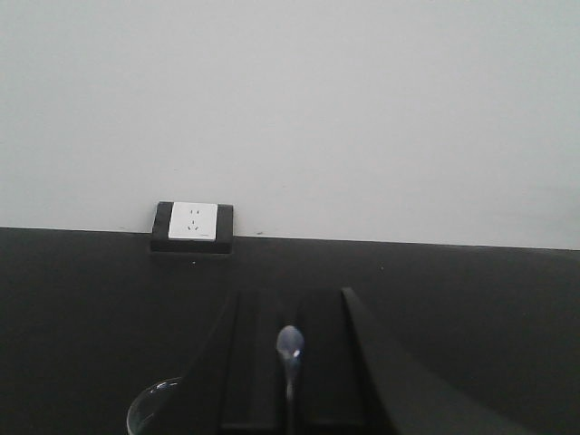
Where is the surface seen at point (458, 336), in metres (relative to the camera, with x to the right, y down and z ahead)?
(0.237, 0.189, 0.634)

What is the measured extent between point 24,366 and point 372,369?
55.4cm

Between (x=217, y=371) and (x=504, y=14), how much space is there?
3.046 ft

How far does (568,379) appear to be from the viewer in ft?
1.846

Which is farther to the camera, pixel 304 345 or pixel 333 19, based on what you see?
pixel 333 19

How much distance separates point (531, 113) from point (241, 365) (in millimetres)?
965

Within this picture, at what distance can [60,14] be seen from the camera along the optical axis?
29.76 inches

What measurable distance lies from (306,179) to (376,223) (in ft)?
0.584

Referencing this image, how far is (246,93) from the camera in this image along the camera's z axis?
32.52 inches

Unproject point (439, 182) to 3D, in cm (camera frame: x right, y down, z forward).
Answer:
(30.9, -4.1, 92.0)

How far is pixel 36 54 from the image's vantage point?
77.0cm

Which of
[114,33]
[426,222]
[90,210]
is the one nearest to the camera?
[114,33]

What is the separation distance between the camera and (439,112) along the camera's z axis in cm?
87.3

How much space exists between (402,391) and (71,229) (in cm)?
91.4

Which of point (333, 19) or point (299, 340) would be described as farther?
point (333, 19)

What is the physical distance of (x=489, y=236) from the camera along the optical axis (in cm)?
97.4

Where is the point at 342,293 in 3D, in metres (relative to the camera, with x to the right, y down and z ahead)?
(0.013, 0.023, 0.113)

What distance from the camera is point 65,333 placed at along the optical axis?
57.2cm

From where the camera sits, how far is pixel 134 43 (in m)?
0.781

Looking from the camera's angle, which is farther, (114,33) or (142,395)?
(114,33)

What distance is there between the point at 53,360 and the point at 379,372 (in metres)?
0.551

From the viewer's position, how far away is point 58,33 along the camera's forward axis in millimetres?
764

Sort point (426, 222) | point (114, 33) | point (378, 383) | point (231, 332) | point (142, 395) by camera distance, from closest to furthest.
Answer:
point (378, 383)
point (231, 332)
point (142, 395)
point (114, 33)
point (426, 222)
